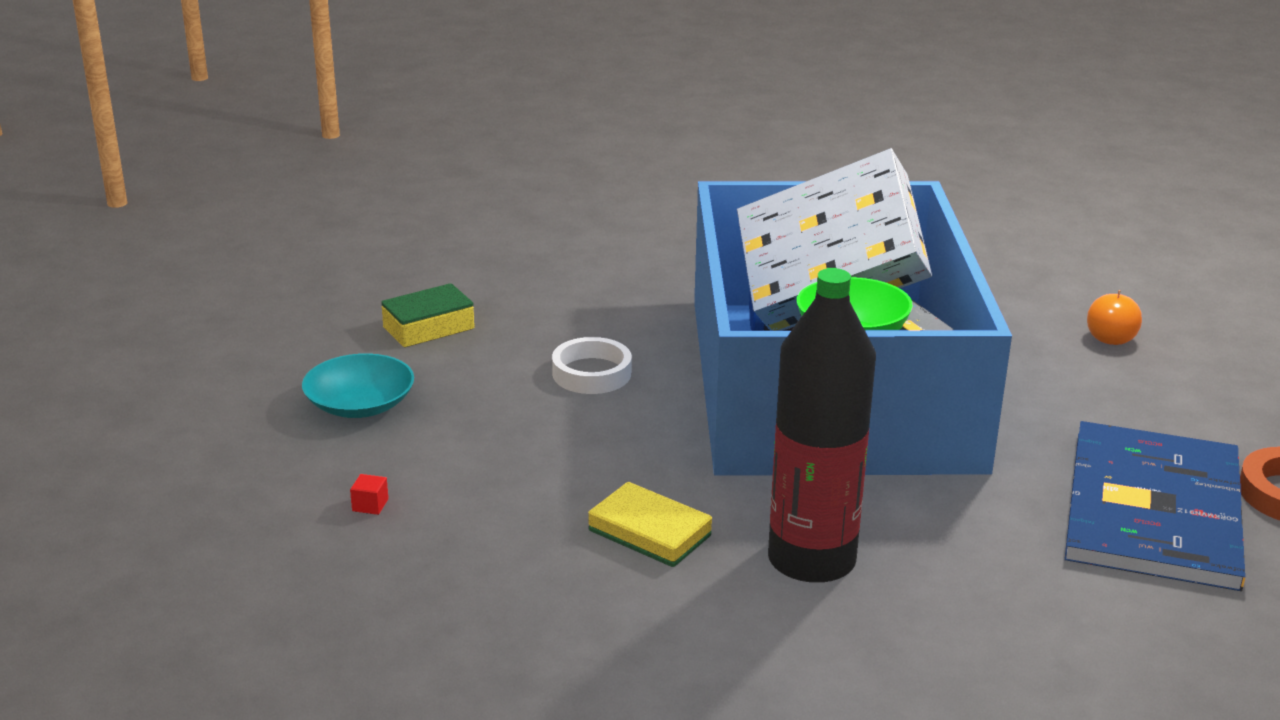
Estimate the distance that separates the book at (1157, 506) and the sponge at (427, 315). Reply in plain English.
Straight-line distance, the book at (1157, 506) to the sponge at (427, 315): 0.87 metres.
Could you estimate how far the sponge at (427, 315) is from the camera? Use a full sentence.
The sponge at (427, 315) appears at a camera distance of 1.93 metres.
Say which is more distant from the camera: the bottle at (821, 437) or the bowl at (358, 384). Use a full sentence.
Out of the bottle at (821, 437) and the bowl at (358, 384), the one further from the camera is the bowl.
How much distance separates the camera from the book at (1157, 506)? Use a full sentence.
Relative to the camera, the book at (1157, 506) sits at a depth of 1.62 metres.
Please identify which of the spot at pixel (348, 87) and the spot at pixel (892, 378) is nearest the camera. Use a full sentence.
Out of the spot at pixel (348, 87) and the spot at pixel (892, 378), closest to the camera is the spot at pixel (892, 378).
